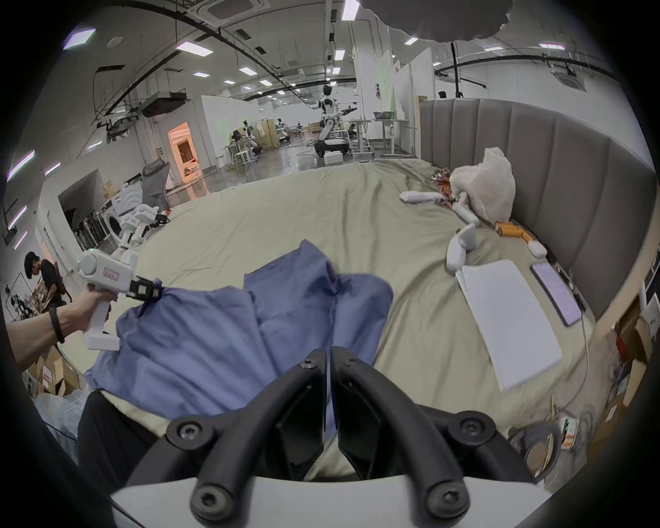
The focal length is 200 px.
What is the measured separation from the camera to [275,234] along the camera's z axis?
0.488m

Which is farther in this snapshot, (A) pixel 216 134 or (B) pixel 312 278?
(A) pixel 216 134

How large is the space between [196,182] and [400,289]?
22.504 ft

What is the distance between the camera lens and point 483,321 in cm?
22.4

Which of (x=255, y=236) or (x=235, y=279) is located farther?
(x=255, y=236)

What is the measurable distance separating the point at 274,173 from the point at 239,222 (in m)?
3.312

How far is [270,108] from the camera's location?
5.342 meters

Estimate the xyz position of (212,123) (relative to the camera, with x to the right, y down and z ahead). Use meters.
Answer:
(-4.010, -4.807, 4.705)

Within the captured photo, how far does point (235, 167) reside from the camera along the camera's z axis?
4894 mm

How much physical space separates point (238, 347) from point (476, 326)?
0.349 m

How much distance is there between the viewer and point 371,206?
0.532 m

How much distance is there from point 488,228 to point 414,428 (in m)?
0.553

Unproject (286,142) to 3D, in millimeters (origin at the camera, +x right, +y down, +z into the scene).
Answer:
(-1570, -4396, 6065)

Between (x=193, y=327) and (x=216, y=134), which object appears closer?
(x=193, y=327)

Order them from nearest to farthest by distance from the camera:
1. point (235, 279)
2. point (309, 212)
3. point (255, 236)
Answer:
point (235, 279), point (255, 236), point (309, 212)

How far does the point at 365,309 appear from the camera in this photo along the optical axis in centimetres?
26.8

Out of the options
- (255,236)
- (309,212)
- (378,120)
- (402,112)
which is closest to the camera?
(255,236)

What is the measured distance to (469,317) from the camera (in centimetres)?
23.8

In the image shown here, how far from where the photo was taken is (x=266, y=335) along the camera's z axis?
260 mm

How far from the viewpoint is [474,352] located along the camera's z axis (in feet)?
0.644

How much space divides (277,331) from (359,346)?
0.116m

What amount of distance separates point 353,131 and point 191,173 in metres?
5.736

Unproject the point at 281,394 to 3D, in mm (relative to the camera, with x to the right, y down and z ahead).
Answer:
(-19, 49, 62)
